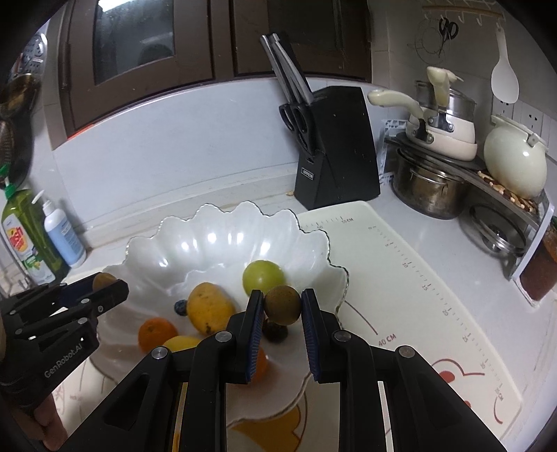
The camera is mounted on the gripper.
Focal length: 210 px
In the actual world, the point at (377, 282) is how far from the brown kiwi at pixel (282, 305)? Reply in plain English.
I get 20.2 cm.
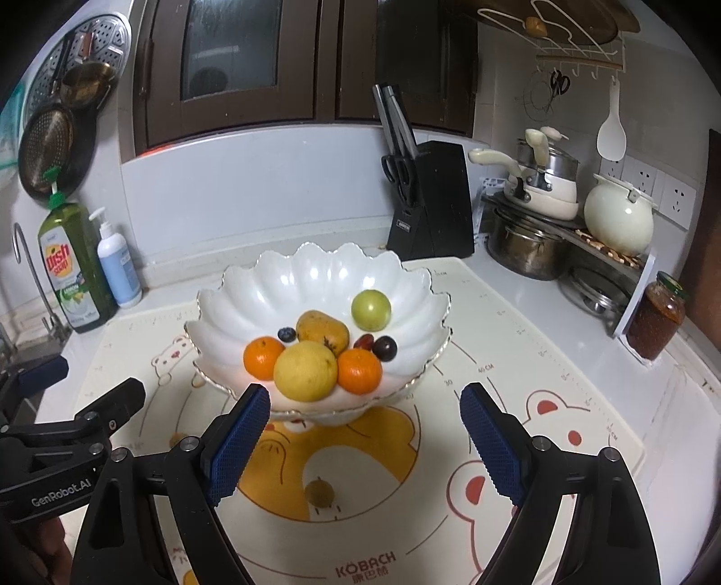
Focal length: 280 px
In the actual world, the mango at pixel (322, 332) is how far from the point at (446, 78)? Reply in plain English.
I get 65.0 cm.
